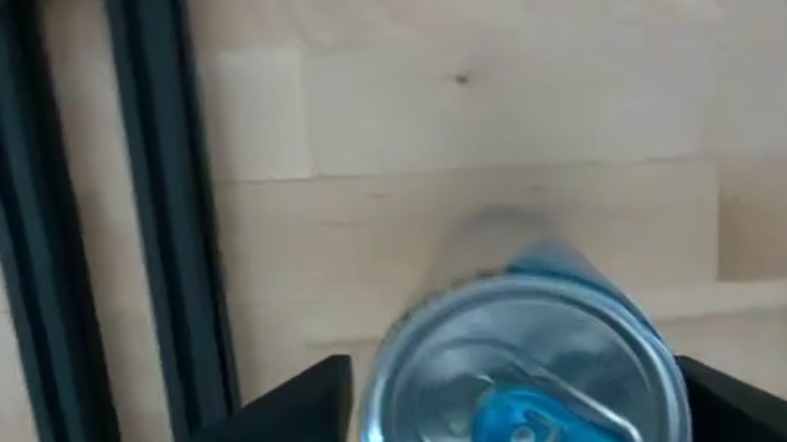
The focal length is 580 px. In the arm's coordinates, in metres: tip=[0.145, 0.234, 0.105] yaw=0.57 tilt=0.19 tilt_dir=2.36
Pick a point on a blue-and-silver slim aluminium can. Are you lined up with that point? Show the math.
Blue-and-silver slim aluminium can: at (527, 408)
Going straight down, the gripper lands at: (504, 379)
Offset right in the image ~ 0.002 m
Offset up in the image ~ 0.003 m
Image right, in the arm's axes = (cos(yaw), sin(yaw)) = (cos(0.57), sin(0.57)) = (0.842, 0.540)
Image up, in the arm's axes = (-sin(yaw), cos(yaw)) = (-0.540, 0.842)
Move = offset right * image right + offset up * image up = 0.002 * (0.842, 0.540) + 0.003 * (-0.540, 0.842) = (0.000, 0.004) m
Target = tip + move = (0.145, 0.234) + (0.000, 0.004) = (0.145, 0.238) m
Distance to move = sqrt(0.000**2 + 0.004**2) = 0.004 m
Lined up (within 0.02 m)? 0.004 < 0.02, so yes
